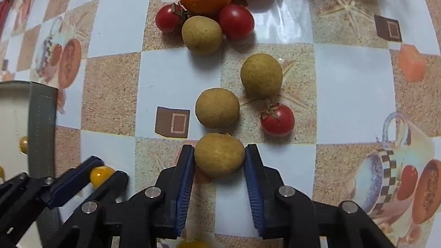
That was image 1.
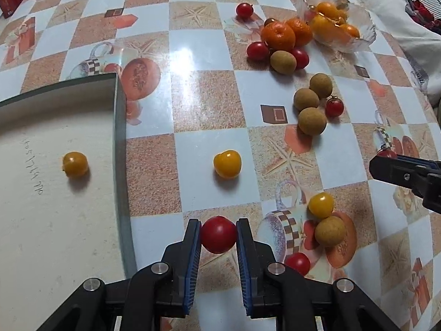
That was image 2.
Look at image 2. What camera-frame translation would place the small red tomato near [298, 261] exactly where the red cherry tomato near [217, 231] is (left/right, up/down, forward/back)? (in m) 0.062 m left; 0.040 m up; 0.044 m back
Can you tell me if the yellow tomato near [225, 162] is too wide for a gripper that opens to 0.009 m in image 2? yes
